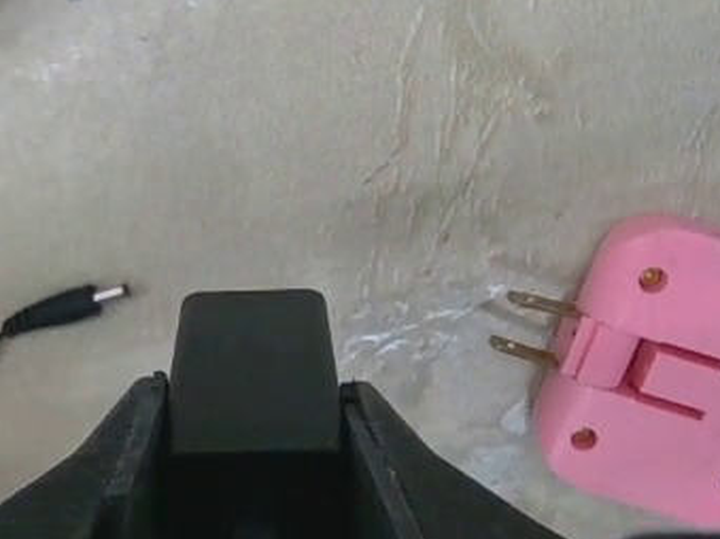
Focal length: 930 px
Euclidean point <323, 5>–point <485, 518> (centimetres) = 14.0
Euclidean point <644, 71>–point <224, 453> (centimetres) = 13.3
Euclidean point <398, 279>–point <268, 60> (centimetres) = 5.9
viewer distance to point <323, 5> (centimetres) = 20.4
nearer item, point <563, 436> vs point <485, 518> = point <485, 518>
